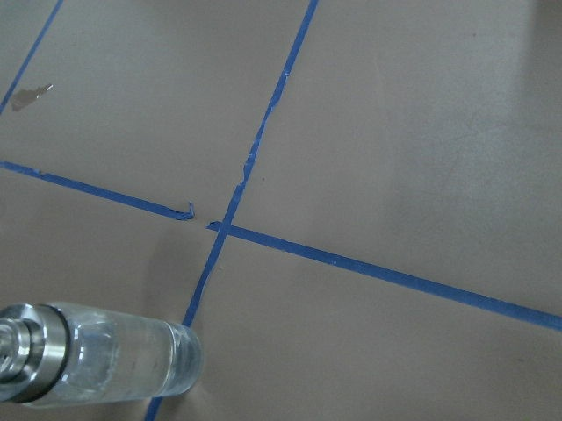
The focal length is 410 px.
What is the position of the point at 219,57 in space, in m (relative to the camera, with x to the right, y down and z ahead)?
(-0.072, -0.175, 0.468)

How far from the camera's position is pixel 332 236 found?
0.358m

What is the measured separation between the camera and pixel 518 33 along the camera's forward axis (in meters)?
0.370

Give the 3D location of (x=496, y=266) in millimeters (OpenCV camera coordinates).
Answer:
(165, 44, 312)

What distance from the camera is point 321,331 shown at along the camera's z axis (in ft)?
1.096

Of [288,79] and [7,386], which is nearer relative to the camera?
[7,386]

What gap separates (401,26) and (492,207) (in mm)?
207

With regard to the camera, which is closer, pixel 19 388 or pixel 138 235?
pixel 19 388

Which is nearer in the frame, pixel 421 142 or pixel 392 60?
pixel 421 142

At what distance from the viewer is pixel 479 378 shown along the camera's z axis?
292 mm

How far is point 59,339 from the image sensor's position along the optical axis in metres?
0.221

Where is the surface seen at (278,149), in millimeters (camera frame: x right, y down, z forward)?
(-3, -59, 404)

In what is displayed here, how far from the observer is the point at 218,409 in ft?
1.107

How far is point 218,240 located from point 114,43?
1.069 feet

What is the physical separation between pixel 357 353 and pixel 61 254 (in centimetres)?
32.9

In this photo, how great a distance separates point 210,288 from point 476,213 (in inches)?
9.42

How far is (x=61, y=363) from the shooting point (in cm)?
22.2

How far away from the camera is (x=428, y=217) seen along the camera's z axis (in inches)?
13.38

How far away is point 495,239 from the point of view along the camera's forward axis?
1.046 feet

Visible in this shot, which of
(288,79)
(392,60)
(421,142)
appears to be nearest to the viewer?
(421,142)

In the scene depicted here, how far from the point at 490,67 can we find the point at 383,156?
12.6cm

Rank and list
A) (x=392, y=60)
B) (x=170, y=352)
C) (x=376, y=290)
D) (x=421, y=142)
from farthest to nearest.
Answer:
(x=392, y=60), (x=421, y=142), (x=376, y=290), (x=170, y=352)

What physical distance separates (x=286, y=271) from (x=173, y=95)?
25.3 cm
